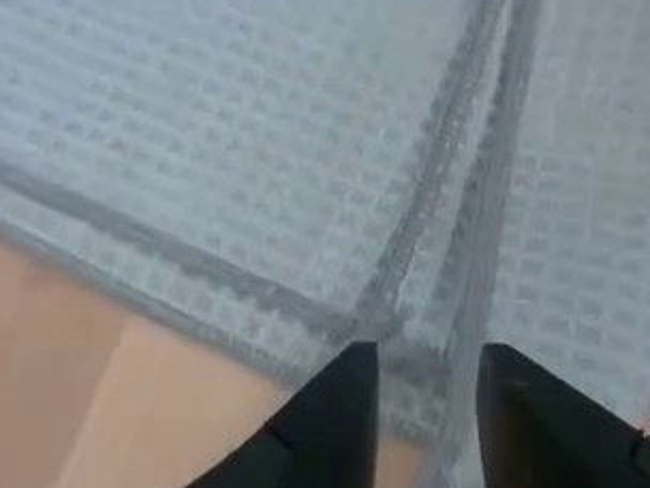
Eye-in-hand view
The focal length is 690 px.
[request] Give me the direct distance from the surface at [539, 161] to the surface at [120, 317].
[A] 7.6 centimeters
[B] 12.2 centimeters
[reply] B
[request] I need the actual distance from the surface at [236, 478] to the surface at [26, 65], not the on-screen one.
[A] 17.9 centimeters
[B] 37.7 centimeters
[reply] A
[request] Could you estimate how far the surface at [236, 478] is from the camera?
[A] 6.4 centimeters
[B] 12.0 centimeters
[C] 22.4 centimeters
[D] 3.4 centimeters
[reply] A
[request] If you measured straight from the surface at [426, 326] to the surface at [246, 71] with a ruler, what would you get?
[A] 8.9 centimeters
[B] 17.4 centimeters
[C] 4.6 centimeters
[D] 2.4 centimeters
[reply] A
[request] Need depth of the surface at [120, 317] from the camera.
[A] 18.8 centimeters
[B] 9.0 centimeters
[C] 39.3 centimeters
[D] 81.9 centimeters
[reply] A
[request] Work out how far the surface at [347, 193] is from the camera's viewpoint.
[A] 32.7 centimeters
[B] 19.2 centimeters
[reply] B
